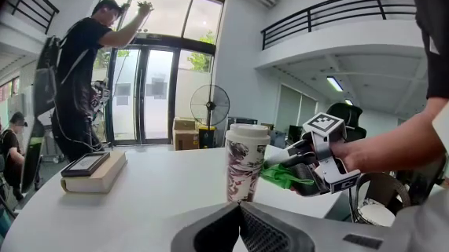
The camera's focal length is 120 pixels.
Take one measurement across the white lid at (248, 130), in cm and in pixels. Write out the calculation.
Real size ~ 6.9 cm
Edge pixels: (231, 128), (267, 133)
Size in the image = sqrt((267 - 231)**2 + (133 - 128)**2) = 36 px
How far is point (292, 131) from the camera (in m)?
4.784
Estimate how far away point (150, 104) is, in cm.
241.0
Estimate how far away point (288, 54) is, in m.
2.218
